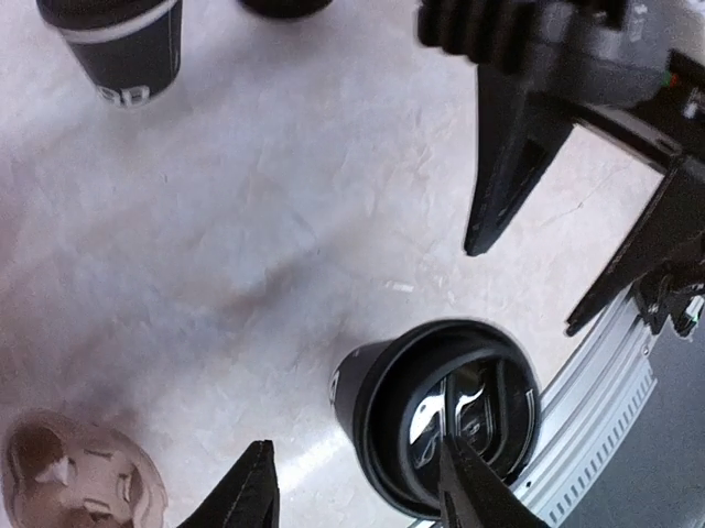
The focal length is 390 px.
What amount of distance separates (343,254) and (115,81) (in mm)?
188

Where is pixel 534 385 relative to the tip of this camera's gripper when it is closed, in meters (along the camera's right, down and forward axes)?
(0.075, 0.000, 0.052)

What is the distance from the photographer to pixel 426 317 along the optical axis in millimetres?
270

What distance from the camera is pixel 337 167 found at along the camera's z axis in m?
0.270

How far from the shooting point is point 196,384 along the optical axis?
219mm

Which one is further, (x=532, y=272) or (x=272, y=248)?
(x=532, y=272)

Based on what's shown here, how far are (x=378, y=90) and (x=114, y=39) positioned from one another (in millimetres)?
204

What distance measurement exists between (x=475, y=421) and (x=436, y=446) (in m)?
0.020

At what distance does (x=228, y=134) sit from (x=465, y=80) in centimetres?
21.9

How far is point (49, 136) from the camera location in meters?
0.211

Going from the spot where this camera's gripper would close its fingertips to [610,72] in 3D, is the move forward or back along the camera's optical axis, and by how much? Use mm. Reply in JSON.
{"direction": "back", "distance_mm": 36}

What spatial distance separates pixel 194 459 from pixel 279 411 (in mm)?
64

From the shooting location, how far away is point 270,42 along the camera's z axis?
27.3 centimetres

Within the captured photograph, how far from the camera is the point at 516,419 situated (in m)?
0.142

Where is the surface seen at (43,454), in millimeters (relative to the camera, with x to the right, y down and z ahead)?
(-190, 117, 165)

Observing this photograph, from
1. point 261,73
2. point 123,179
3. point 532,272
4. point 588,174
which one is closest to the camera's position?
point 123,179

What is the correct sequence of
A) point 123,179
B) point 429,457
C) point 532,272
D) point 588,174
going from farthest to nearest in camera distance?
point 588,174
point 532,272
point 123,179
point 429,457

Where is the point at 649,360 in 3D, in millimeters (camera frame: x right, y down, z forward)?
(331, 107, 339)

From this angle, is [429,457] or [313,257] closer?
[429,457]

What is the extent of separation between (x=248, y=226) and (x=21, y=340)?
178mm

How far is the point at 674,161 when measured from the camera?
0.082m

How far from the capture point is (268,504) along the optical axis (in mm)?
83

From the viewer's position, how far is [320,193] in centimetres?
26.3

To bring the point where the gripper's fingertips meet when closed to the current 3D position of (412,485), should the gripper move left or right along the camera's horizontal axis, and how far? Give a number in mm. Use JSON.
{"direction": "right", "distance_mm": 20}

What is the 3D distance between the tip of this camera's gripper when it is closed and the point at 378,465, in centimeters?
4.7

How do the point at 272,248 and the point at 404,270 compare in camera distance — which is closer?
the point at 272,248

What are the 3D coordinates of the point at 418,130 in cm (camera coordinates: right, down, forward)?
(5.2, -10.8, 29.6)
